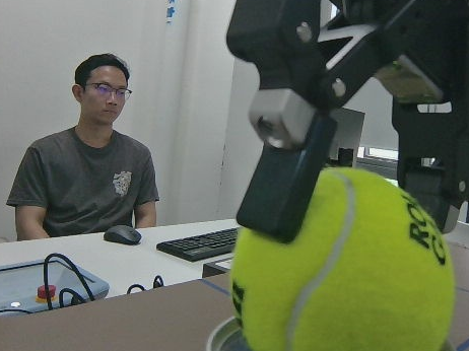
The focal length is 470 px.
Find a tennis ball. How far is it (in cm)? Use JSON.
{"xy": [357, 292], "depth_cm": 11.8}
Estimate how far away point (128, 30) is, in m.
2.590
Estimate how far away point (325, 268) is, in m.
0.120
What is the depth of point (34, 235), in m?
1.475
